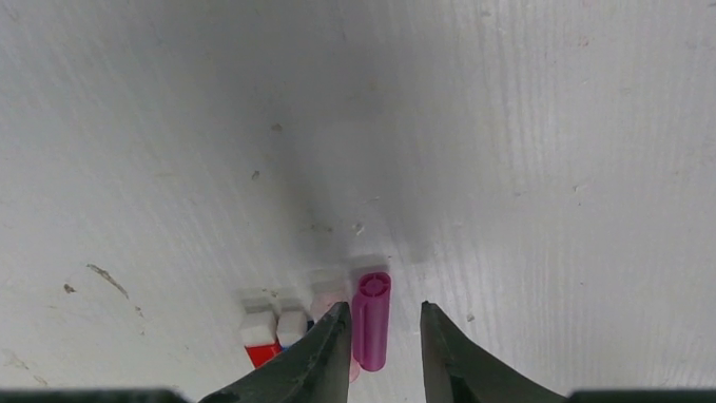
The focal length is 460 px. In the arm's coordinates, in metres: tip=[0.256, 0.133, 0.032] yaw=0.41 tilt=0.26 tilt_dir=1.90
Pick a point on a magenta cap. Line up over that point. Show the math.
Magenta cap: at (372, 290)
Going straight down, the gripper lands at: (386, 287)
Error right in the picture ≈ -0.005 m
Error up in the picture ≈ -0.001 m
Picture right, in the arm's axes = (cos(yaw), sin(yaw)) = (cos(0.41), sin(0.41)) = (0.917, 0.399)
Picture up, in the arm's axes = (-sin(yaw), cos(yaw)) = (-0.399, 0.917)
Move = error right × picture right + error up × picture up = -0.005 × (0.917, 0.399) + (-0.001) × (-0.399, 0.917) = (-0.004, -0.003) m
Goal = tip + move = (0.256, 0.133) + (-0.004, -0.003) = (0.252, 0.130) m
Length of the move = √((-0.004)² + (-0.003)²) = 0.005 m
Lined up to begin with (within 0.02 m)? 0.005 < 0.02, so yes
